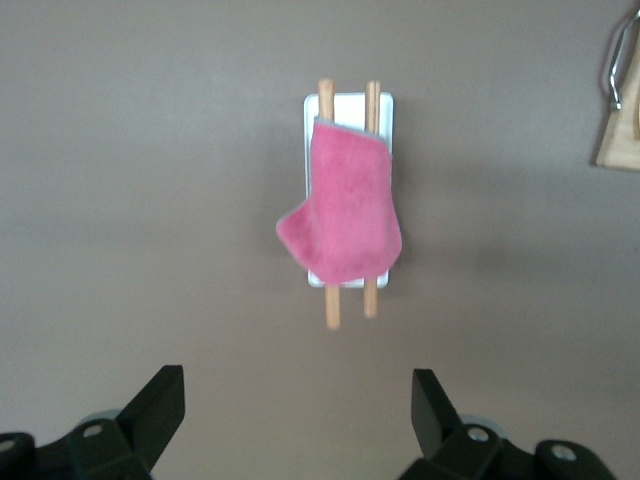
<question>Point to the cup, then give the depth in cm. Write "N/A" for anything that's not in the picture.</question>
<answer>N/A</answer>
<question>What distance separates the surface at <414, 394> from the camera (cm)?</question>
<answer>About 14.9 cm.</answer>
<question>Please report the distance between the lens and the folded magenta-red terry cloth. In cm, please. Write "N/A" for anything that's not in the picture.</question>
<answer>37.4 cm from the camera.</answer>
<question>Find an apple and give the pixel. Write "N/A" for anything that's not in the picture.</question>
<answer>N/A</answer>
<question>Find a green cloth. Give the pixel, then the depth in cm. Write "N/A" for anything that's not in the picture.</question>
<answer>N/A</answer>
